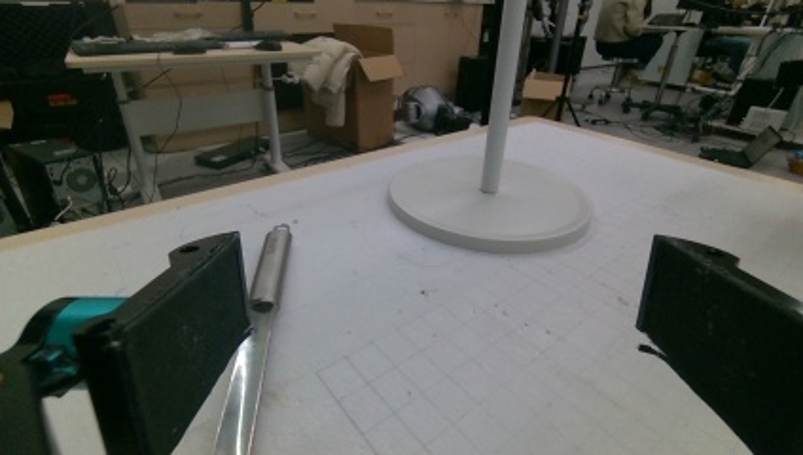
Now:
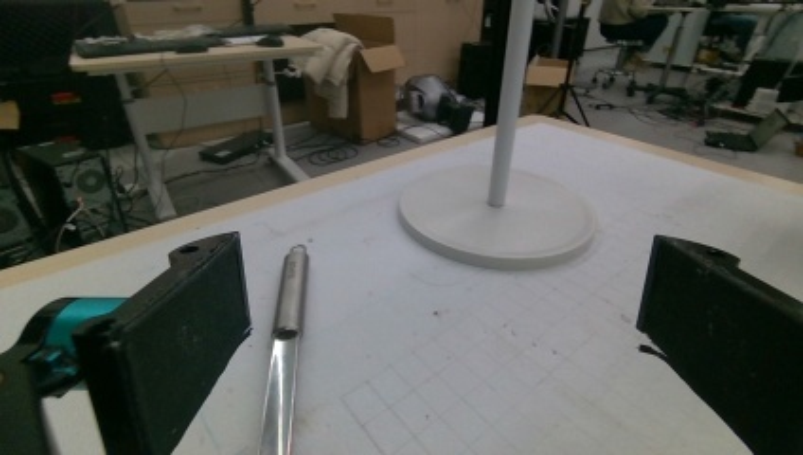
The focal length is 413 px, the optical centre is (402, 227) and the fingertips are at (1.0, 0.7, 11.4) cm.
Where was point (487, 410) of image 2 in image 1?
[474, 387]
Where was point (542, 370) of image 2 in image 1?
[534, 349]
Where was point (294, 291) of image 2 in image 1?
[273, 265]
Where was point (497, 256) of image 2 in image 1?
[489, 239]
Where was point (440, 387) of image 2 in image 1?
[424, 364]
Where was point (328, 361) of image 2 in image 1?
[305, 336]
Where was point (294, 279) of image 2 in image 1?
[274, 254]
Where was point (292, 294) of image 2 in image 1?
[271, 269]
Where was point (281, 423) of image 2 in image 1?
[247, 396]
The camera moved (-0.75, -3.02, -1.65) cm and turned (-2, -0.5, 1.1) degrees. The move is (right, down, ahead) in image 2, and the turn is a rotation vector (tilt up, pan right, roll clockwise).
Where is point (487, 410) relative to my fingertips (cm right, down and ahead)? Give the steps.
Same point in image 1: (474, 387)
Lens distortion: small
Without the rotation = (474, 387) rotated by (2, 0.5, -1.1) degrees = (480, 369)
Parallax in y = 369 - 410 = -41 px
Pixels from centre = 369 - 227 = 142 px
Depth = (focal length · move down - pixels from centre · move ahead) / parallax = (413 · (-3.02) - 142 · (-1.65)) / (-41) = (-1247.26 - (-234.3)) / (-41) = -1012.96 / (-41) = 24.7 cm
Right of the camera = (x - centre x) · depth / focal length = (487 - 402) · 24.7 / 413 = 5.1 cm
Down from the camera = (y - centre y) · depth / focal length = (410 - 227) · 24.7 / 413 = 10.9 cm
From the fingertips = (right, down, depth) - fingertips = (5.1, 10.9, 24.7) - (1.0, 0.7, 11.4) = (4.1, 10.2, 13.3) cm
If I closed now, would that point be between the fingertips? no
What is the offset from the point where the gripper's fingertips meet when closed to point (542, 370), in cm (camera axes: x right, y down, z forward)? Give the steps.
Same point in image 1: (534, 349)
Lens distortion: small
Without the rotation = (534, 349) rotated by (2, 0.5, -1.1) degrees = (539, 331)
Parallax in y = 331 - 370 = -39 px
Pixels from centre = 331 - 227 = 104 px
Depth = (focal length · move down - pixels from centre · move ahead) / parallax = (413 · (-3.02) - 104 · (-1.65)) / (-39) = (-1247.26 - (-171.6)) / (-39) = -1075.66 / (-39) = 27.6 cm
Right of the camera ≈ 9.5 cm
Down from the camera ≈ 9.7 cm
From the fingertips = (right, down, depth) - fingertips = (9.5, 9.7, 27.6) - (1.0, 0.7, 11.4) = (8.5, 9.0, 16.2) cm
If I closed now, would that point be between the fingertips? no
